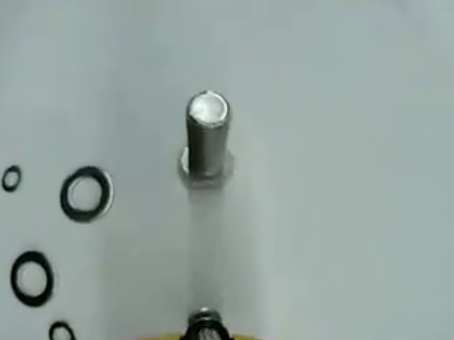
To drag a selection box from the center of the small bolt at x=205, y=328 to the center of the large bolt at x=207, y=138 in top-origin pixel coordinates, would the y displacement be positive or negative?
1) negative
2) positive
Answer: 1
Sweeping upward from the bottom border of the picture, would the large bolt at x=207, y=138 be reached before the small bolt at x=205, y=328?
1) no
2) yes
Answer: 1
